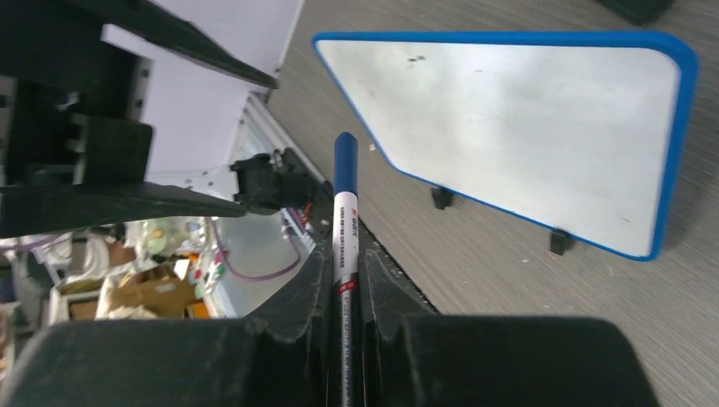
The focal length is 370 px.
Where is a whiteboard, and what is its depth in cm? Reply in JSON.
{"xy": [530, 125], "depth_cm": 25.1}
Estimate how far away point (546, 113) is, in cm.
23.3
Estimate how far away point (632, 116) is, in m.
0.193
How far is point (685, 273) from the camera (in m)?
0.295
